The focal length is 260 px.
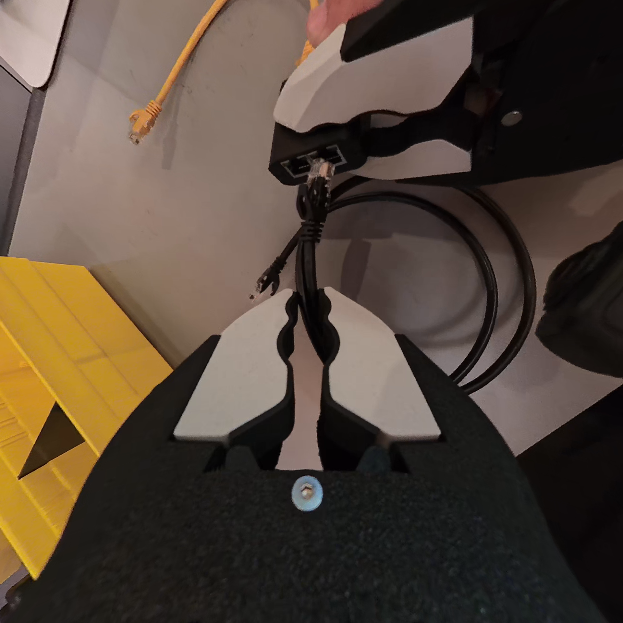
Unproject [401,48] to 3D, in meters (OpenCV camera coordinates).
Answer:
(0.029, -0.084, 0.083)

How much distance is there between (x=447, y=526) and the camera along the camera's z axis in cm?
4.5

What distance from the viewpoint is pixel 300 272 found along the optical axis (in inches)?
5.56

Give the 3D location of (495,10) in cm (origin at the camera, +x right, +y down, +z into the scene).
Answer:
(4.9, -8.0, 7.0)

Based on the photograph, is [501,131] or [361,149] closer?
[501,131]

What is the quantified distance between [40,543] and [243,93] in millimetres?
474

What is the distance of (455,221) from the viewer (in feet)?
0.573

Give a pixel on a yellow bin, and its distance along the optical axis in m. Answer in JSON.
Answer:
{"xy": [50, 354], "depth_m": 0.208}

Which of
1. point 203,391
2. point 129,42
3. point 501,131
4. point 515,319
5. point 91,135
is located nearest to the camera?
point 203,391

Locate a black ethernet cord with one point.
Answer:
(308, 266)

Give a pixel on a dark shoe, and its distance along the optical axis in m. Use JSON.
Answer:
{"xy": [586, 303], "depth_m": 0.059}

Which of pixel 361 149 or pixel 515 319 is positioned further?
pixel 515 319

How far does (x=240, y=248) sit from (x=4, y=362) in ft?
1.154

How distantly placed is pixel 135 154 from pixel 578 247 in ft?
1.235

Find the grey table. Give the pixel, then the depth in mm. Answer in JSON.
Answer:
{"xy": [168, 202], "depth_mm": 260}

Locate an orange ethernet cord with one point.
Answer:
(148, 116)

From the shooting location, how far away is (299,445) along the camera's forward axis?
0.250 metres

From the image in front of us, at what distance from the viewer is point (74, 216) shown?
310 millimetres

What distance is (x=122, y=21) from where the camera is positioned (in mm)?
247

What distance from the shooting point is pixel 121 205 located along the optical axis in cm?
28.3

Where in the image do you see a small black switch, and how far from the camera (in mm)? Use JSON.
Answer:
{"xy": [311, 152], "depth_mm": 128}

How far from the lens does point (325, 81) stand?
101 millimetres

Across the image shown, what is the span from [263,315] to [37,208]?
0.420m
